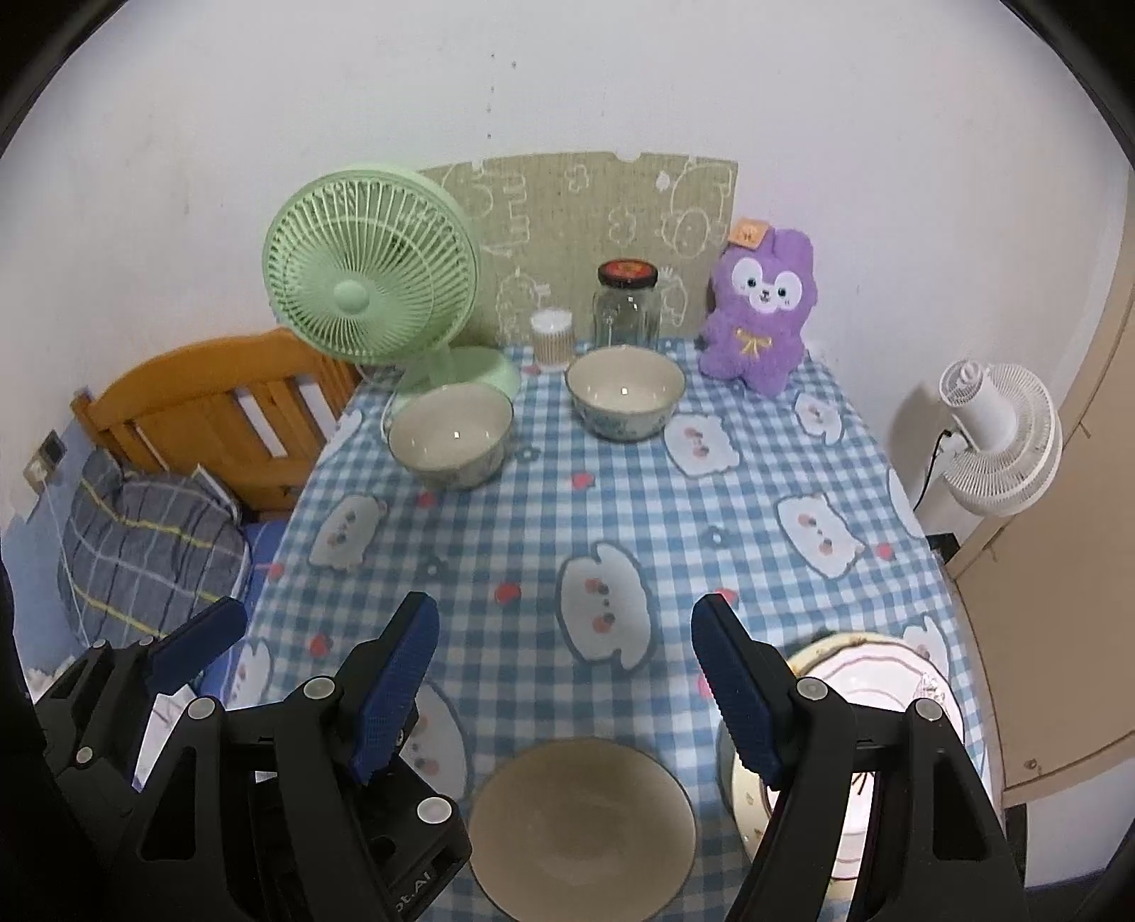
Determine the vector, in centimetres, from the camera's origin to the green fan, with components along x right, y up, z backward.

(-15.8, 18.7, -29.1)

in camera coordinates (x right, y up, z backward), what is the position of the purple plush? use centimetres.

(24.2, 24.0, -44.4)

